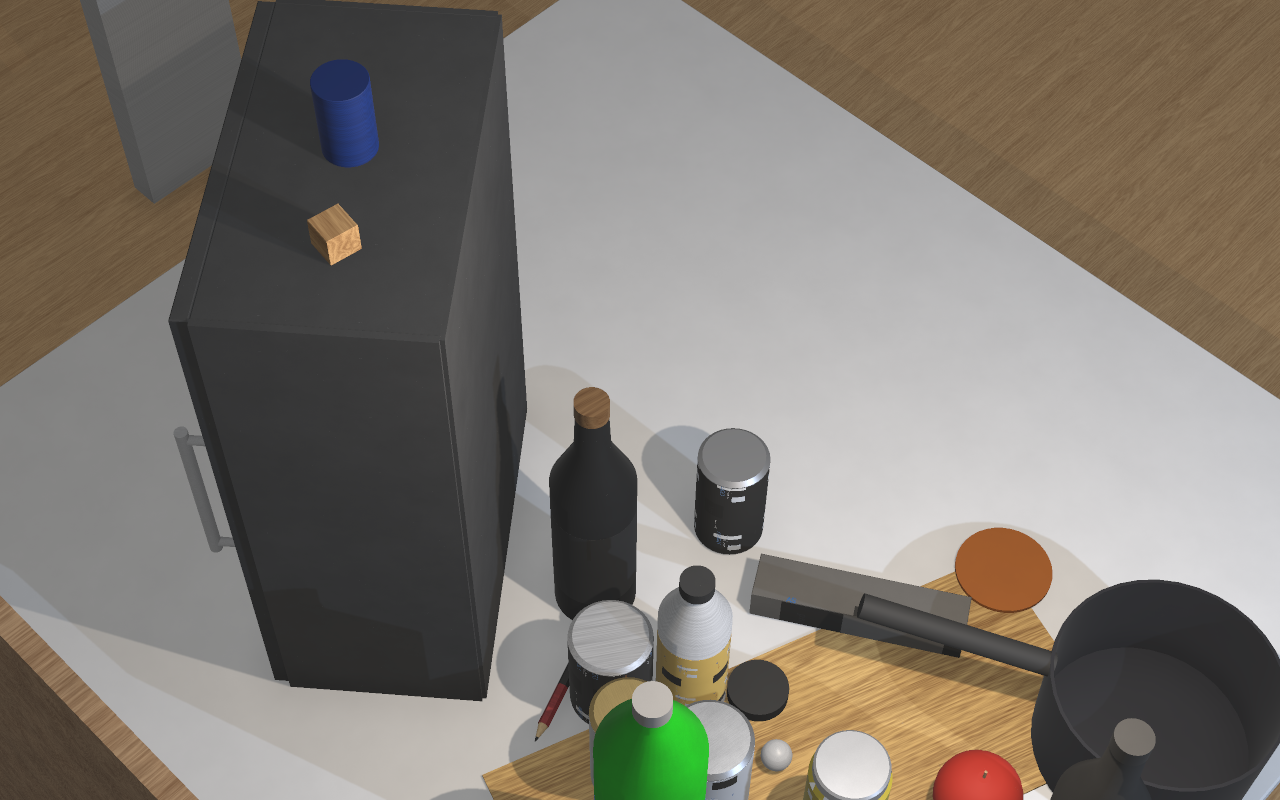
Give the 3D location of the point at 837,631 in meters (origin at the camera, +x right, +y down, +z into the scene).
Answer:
(0.182, 0.213, 1.826)

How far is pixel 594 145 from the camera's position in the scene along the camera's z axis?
218.7cm

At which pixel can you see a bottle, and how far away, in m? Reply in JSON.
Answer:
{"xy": [593, 512], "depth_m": 1.679}

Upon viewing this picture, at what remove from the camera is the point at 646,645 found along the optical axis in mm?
1693

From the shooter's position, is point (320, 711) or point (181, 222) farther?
point (181, 222)

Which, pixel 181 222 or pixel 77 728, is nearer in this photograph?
pixel 77 728

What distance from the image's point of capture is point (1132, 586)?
1.73 m

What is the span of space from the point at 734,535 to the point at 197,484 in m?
0.52

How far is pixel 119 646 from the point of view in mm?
1816

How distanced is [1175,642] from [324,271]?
867mm

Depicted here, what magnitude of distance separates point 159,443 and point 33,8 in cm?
153.7

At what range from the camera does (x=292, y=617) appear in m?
1.69

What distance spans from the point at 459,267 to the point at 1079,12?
209.0cm

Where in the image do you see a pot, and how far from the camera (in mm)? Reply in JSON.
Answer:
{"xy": [1141, 673], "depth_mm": 1801}

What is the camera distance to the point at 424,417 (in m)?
1.43

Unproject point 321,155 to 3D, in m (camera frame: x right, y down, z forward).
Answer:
(-0.234, -0.180, 1.460)

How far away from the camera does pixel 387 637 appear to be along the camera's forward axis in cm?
170.4

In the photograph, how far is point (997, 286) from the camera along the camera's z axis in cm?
207.4

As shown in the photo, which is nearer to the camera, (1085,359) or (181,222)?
(1085,359)
